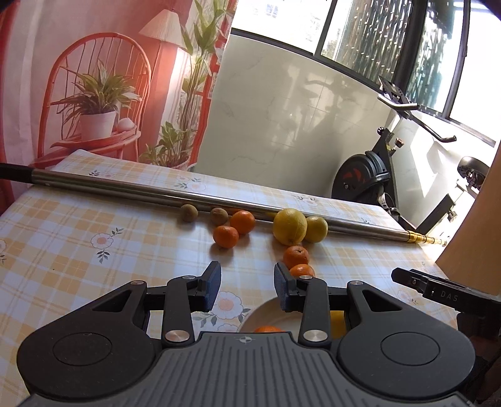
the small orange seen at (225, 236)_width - 0.03 m
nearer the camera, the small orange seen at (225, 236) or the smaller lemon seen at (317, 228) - the small orange
